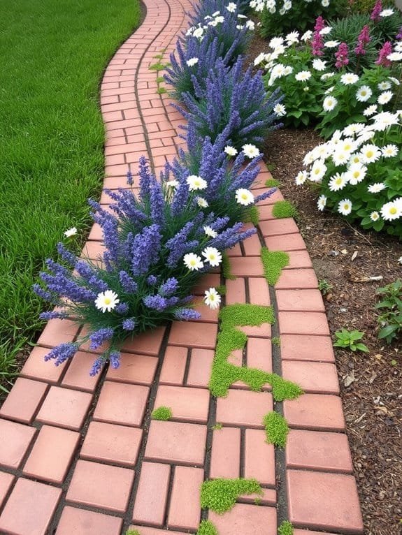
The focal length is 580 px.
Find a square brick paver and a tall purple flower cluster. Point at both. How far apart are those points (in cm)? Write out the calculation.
Square brick paver: at (101, 485), depth ≈ 170.5 cm
Tall purple flower cluster: at (233, 106), depth ≈ 282.0 cm
Difference in the image plane ≈ 149.1 cm
Depth difference = 282.0 - 170.5 = 111.5 cm
Distance = √(difference in the image plane² + depth difference²) = √(149.1² + 111.5²) = 186.2 cm
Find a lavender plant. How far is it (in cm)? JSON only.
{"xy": [138, 264], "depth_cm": 190.7}
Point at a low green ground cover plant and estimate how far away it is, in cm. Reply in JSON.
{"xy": [350, 340], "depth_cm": 200.3}
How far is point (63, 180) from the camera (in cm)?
284.7
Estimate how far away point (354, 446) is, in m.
1.767
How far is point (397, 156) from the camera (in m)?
2.358
